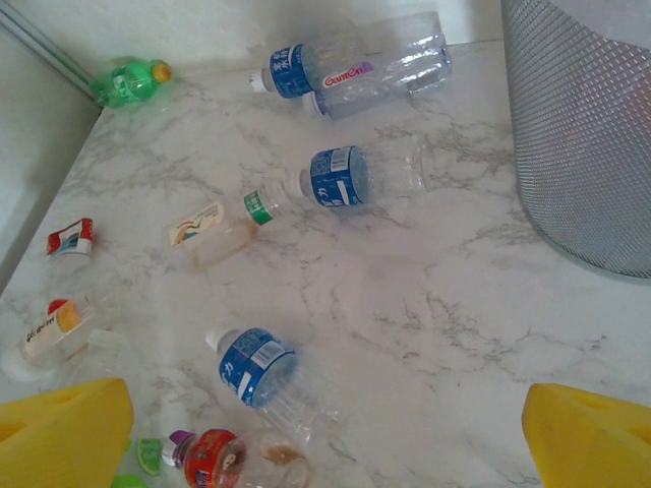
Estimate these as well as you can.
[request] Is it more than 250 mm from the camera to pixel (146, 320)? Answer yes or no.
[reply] Yes
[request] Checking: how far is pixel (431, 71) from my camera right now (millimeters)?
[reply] 475 mm
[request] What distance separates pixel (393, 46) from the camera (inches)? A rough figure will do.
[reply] 21 in
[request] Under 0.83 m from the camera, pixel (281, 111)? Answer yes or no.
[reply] Yes
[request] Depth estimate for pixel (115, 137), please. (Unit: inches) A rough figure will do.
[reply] 29 in
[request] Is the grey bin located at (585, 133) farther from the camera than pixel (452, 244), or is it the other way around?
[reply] Pixel (452, 244)
